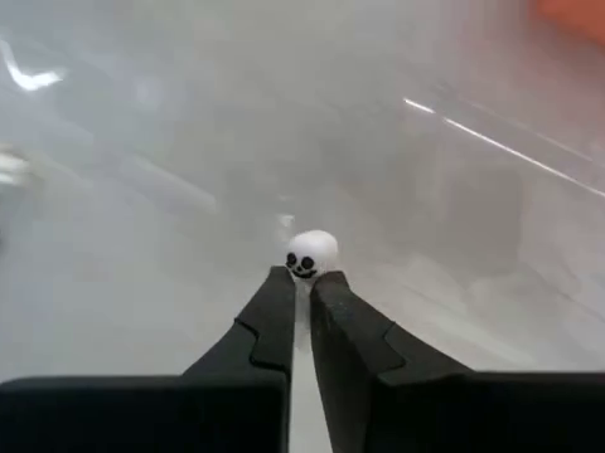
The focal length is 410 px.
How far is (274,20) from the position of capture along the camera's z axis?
0.448 ft

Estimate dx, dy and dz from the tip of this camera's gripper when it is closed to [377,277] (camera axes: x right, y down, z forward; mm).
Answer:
(24, 0, 43)

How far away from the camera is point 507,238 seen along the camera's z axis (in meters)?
0.145

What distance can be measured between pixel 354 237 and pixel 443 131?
4.6cm

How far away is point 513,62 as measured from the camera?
0.132 m

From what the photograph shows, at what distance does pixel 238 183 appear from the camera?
0.492 feet

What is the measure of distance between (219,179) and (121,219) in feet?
0.144

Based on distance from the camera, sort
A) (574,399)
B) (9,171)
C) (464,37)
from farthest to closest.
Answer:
(9,171), (464,37), (574,399)

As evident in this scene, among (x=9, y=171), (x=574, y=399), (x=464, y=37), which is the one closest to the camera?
(x=574, y=399)

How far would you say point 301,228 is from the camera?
0.496 ft

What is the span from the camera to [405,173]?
143 mm

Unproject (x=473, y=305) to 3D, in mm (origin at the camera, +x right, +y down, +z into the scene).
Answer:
(60, 28, 151)

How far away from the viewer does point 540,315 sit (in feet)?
0.490

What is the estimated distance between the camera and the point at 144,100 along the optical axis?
5.78 inches

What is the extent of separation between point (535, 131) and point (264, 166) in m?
0.089

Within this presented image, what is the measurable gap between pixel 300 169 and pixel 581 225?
0.094 m

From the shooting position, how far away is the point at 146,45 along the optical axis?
143 mm

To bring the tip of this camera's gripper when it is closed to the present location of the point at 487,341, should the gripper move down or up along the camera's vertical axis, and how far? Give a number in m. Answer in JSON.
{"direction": "down", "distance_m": 0.023}

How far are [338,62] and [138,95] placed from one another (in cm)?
7.3

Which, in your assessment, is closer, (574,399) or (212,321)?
(574,399)

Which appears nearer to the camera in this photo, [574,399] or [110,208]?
[574,399]

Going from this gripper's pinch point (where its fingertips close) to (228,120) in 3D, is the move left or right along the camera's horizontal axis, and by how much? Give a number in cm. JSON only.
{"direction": "left", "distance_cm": 2.9}

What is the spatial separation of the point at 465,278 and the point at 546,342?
0.120 feet

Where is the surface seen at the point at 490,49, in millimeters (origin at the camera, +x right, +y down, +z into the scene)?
(58, -55, 132)

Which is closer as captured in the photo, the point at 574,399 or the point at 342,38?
the point at 574,399

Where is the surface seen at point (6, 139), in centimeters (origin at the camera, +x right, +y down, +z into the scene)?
(-11.8, -3.5, 15.6)

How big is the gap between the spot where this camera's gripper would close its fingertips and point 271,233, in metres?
0.048
